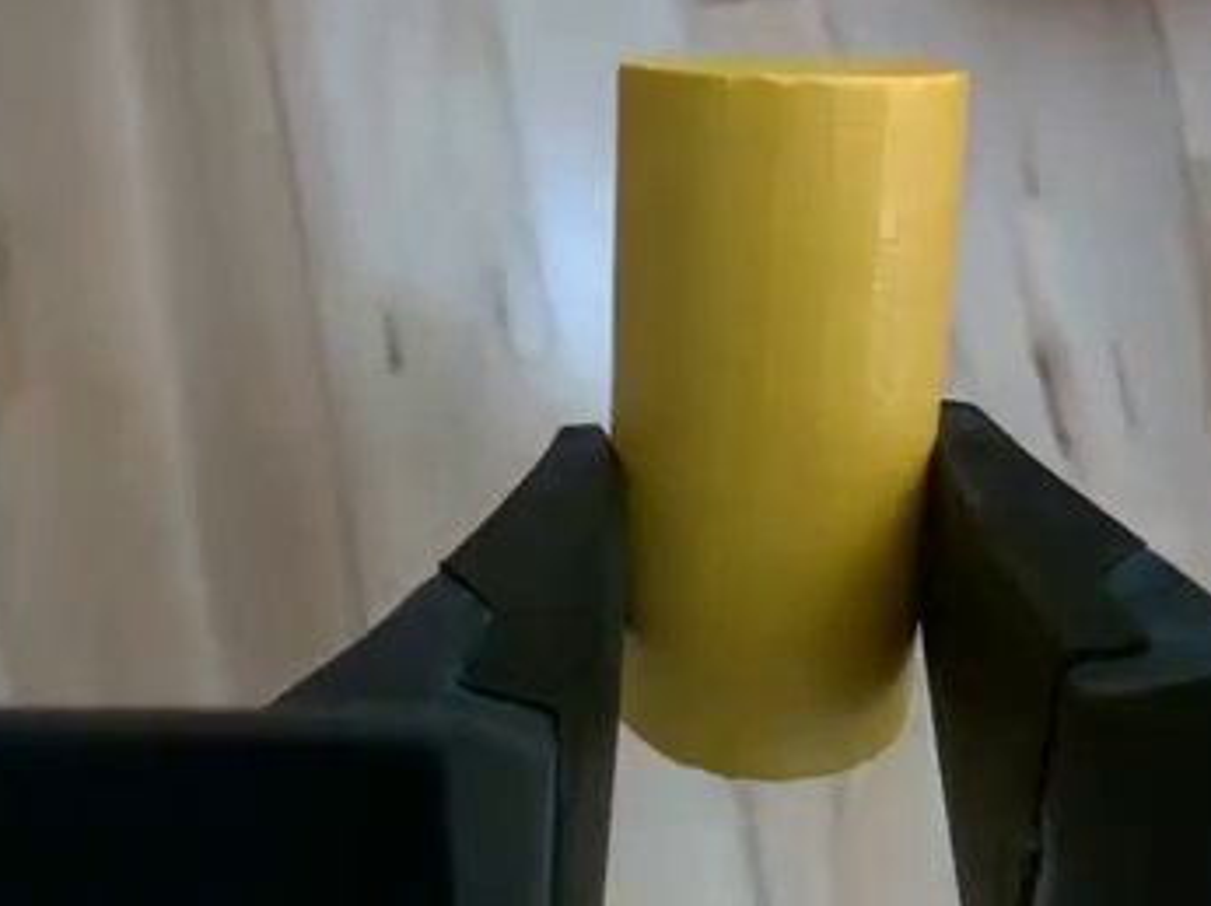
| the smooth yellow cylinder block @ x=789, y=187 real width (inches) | 1 |
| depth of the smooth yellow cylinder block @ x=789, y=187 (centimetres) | 9 |
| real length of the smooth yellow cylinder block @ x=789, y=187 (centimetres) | 6 |
